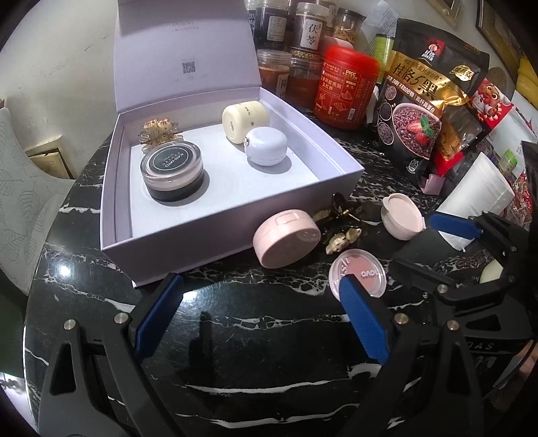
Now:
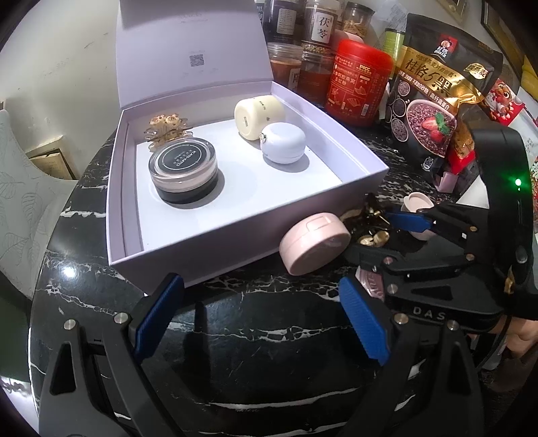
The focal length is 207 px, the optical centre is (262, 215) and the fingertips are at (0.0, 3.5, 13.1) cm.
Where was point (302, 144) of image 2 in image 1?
[283, 147]
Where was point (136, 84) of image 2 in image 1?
[131, 90]
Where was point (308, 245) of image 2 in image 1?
[276, 239]
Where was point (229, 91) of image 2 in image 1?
[218, 97]
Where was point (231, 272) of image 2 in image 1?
[210, 264]
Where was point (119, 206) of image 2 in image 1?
[113, 202]
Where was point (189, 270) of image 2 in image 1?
[172, 259]
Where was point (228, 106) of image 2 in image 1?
[216, 111]
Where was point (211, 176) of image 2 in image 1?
[197, 176]
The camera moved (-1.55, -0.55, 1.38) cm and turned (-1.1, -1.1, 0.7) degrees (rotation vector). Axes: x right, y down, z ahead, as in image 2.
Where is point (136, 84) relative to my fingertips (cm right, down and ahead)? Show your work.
In image 1: (131, 90)
Lens distortion: too large to triangulate
Depth ≈ 19.0 cm
Right of the camera ≈ -16.3 cm
Down from the camera ≈ -16.9 cm
Offset = (right, down, depth) - fingertips = (-16.3, -16.9, 19.0) - (0.0, 3.5, 13.1) = (-16.3, -20.4, 5.9) cm
Is that point where the fingertips would close? no
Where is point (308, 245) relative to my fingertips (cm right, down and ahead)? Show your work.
In image 1: (276, 239)
Lens distortion: small
Corrected for the turn = (276, 239) rotated by (1.1, 1.1, -0.7) degrees = (280, 235)
Parallax in x = 280 - 308 = -28 px
Pixels from centre = 280 - 262 = 18 px
Depth = (focal length * move right - pixels from centre * move ahead) / parallax = (207 * (-1.55) - 18 * 1.38) / (-28) = (-320.85 - 24.84) / (-28) = -345.69 / (-28) = 12.3 cm
Right of the camera = (x - centre x) * depth / focal length = (308 - 262) * 12.3 / 207 = 2.7 cm
Down from the camera = (y - centre y) * depth / focal length = (245 - 215) * 12.3 / 207 = 1.8 cm
Offset = (right, down, depth) - fingertips = (2.7, 1.8, 12.3) - (0.0, 3.5, 13.1) = (2.7, -1.7, -0.8) cm
Is that point where the fingertips would close? maybe
